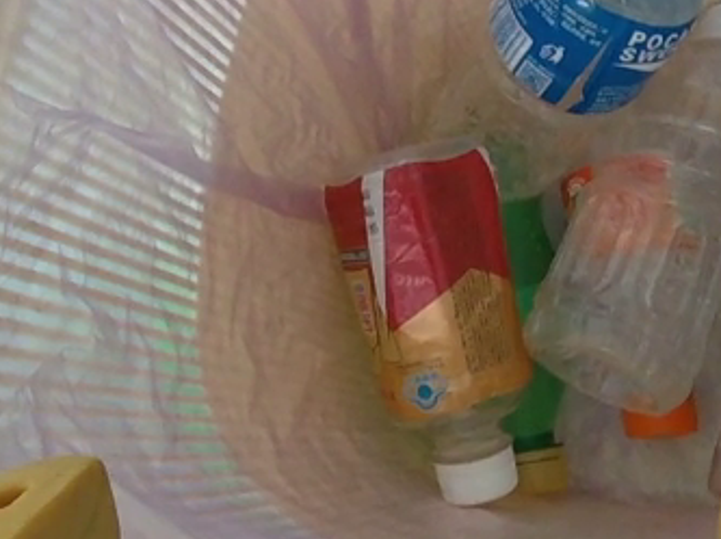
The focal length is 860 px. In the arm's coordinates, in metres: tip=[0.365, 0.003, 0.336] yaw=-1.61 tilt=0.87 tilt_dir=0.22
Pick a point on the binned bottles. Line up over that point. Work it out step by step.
Binned bottles: at (585, 211)
Going straight down, the gripper lands at: (609, 509)
Error right in the image ≈ 0.003 m
Error up in the image ≈ 0.103 m
Image right, in the arm's axes = (cos(yaw), sin(yaw)) = (cos(-1.61), sin(-1.61)) = (-0.039, -0.999)
Image up, in the arm's axes = (-sin(yaw), cos(yaw)) = (0.999, -0.039)
Move = error right × image right + error up × image up = 0.003 × (-0.039, -0.999) + 0.103 × (0.999, -0.039) = (0.103, -0.007) m
Goal = tip + move = (0.365, 0.003) + (0.103, -0.007) = (0.468, -0.004) m
Length of the move = √(0.103² + (-0.007)²) = 0.103 m
Lined up to begin with (within 0.02 m)? 0.103 ≥ 0.02, so no
